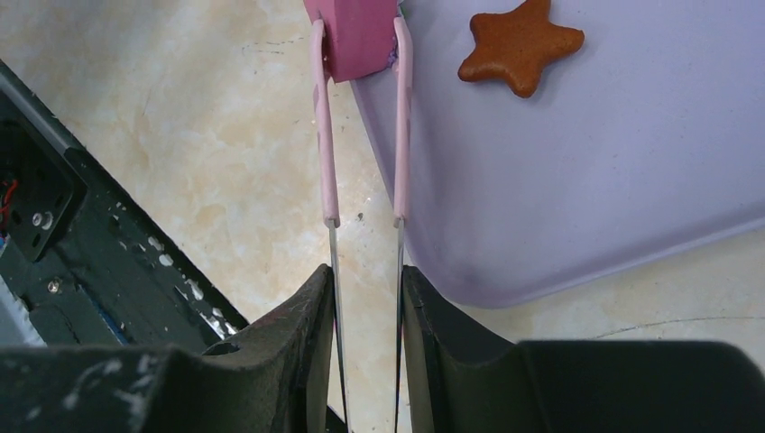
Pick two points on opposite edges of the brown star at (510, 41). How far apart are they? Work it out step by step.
Real span ≈ 4.2 cm
Opposite edges: (471, 30), (564, 56)
Span in pixels = √((564 − 471)² + (56 − 30)²) = 97 px
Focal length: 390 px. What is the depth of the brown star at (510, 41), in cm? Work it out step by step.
Distance = focal length × real span ÷ span in pixels = 390 × 4.2 ÷ 97 = 16.9 cm
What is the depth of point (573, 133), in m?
0.164
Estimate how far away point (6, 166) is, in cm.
29.9
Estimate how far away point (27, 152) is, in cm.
30.2
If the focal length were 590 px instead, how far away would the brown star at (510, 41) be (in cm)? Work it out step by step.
Distance = focal length × real span ÷ span in pixels = 590 × 4.2 ÷ 97 = 25.5 cm
